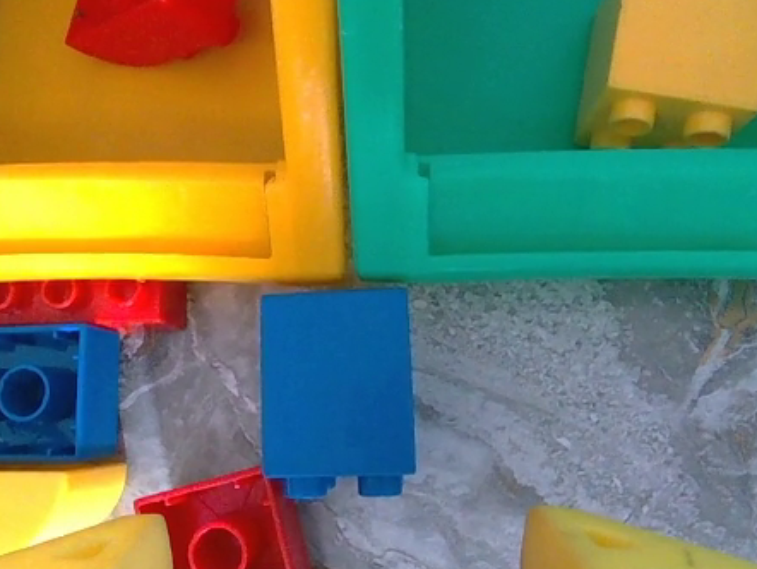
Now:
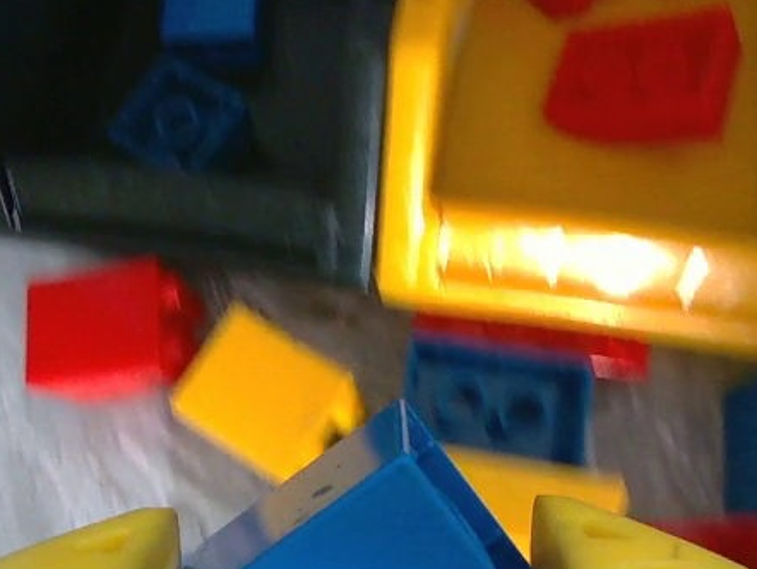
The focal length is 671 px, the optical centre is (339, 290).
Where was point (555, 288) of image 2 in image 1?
[10, 247]
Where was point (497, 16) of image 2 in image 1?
out of view
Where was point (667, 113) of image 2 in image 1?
[155, 21]
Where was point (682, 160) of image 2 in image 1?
[233, 68]
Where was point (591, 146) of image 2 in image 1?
[137, 70]
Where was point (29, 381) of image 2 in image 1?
out of view
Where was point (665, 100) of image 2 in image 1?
[141, 6]
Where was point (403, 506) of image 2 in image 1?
out of view
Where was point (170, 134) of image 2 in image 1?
out of view
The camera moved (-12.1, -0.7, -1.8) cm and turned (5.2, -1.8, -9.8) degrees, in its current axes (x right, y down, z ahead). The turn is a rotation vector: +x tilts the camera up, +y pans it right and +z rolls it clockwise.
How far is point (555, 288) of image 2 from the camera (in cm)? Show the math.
In image 1: (10, 247)
Lens distortion: small
Corrected for the turn = (10, 247) rotated by (-5.2, 1.8, 9.8) degrees = (44, 255)
Disparity in x = 44 - 555 = -511 px
Pixels from centre = 44 - 339 = -295 px
Depth = (focal length * move right - pixels from centre * move ahead) / disparity = (671 * (-12.1) - (-295) * (-1.8)) / (-511) = (-8119.1 - 531) / (-511) = -8650.1 / (-511) = 16.9 cm
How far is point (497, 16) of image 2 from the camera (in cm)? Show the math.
In image 1: out of view, so can't triangulate
Depth: about 23.0 cm
